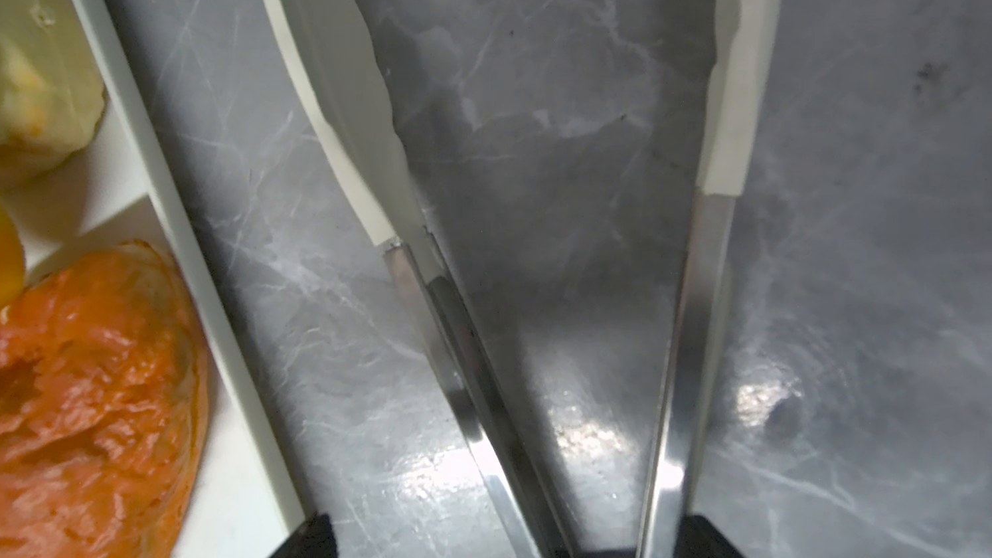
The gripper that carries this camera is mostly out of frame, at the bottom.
> If the gripper were to line up with the glossy fake bread located at (x=40, y=478), would it shift left or right?
A) right B) left
B
> Please say whether the white tray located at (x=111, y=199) lies to the right of the robot's hand.
A) No B) Yes
A
> In the direction the gripper is pointing, how far off is the glossy fake bread located at (x=40, y=478)?
A) 3.2 cm B) 9.0 cm C) 1.9 cm D) 5.4 cm
C
> How far past the fingertips, in the pointing direction, is the white tray?
A) 31.9 cm B) 8.2 cm C) 16.2 cm
B
> Looking through the gripper camera, what's the vertical distance between the gripper's aim line and the white tray?
A) down by 4.5 cm B) up by 4.5 cm
B
